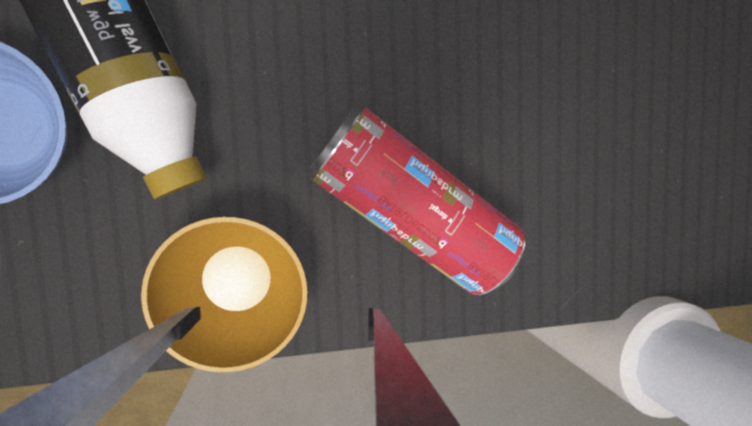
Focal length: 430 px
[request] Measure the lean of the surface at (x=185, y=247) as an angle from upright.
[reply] About 29 degrees.
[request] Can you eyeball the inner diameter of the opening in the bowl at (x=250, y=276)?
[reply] About 8.3 centimetres.
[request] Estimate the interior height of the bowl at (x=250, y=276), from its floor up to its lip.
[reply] About 3.8 centimetres.
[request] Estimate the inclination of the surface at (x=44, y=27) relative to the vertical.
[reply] About 51 degrees.
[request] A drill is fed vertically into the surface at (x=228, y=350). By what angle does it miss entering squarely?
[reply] About 65 degrees.
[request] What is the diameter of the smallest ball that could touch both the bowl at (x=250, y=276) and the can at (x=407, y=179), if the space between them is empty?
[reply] About 3.7 centimetres.
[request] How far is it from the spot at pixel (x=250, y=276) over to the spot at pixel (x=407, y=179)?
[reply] About 12.1 centimetres.
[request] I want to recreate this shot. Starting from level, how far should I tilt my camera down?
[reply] About 79 degrees.
